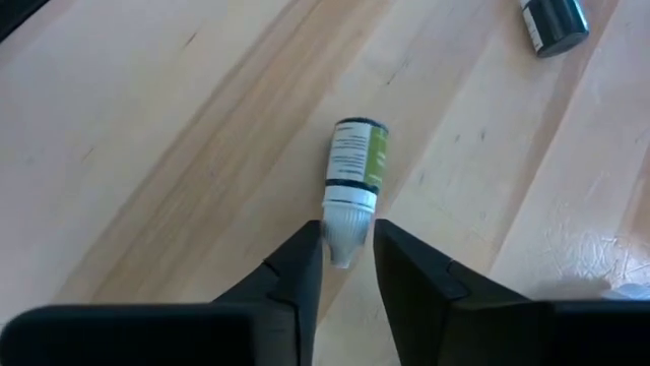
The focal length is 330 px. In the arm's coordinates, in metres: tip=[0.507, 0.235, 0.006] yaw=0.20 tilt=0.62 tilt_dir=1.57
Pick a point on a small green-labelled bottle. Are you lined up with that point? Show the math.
Small green-labelled bottle: at (354, 168)
Where the gripper would land, going straight down: (354, 238)
Offset right in the picture ≈ -0.002 m
Offset up in the picture ≈ 0.021 m
Picture right, in the arm's axes = (cos(yaw), sin(yaw)) = (cos(0.20), sin(0.20)) = (0.980, 0.199)
Picture up, in the arm's axes = (-sin(yaw), cos(yaw)) = (-0.199, 0.980)
Move = offset right * picture right + offset up * picture up = -0.002 * (0.980, 0.199) + 0.021 * (-0.199, 0.980) = (-0.006, 0.020) m
Goal = tip + move = (0.507, 0.235) + (-0.006, 0.020) = (0.501, 0.255) m
Distance to move = sqrt((-0.006)^2 + 0.020^2) = 0.021 m
Lined up (within 0.02 m)? 0.021 >= 0.02, so no
